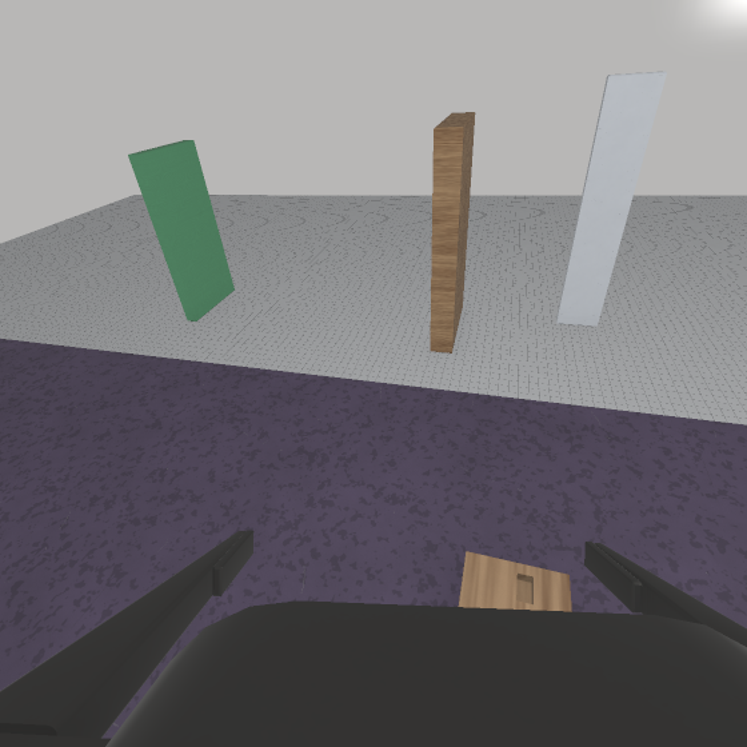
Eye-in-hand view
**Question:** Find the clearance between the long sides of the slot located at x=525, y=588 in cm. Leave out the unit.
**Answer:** 1.0

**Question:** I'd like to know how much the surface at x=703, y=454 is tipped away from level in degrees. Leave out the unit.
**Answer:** 0

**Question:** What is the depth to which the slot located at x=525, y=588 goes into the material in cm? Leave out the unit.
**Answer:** 0.7

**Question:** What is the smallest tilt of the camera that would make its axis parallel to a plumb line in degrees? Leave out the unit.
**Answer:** 54

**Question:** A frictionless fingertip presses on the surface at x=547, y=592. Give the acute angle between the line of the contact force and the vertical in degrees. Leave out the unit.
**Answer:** 0

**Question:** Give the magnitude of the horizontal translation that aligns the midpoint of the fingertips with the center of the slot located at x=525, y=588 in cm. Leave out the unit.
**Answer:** 9.6

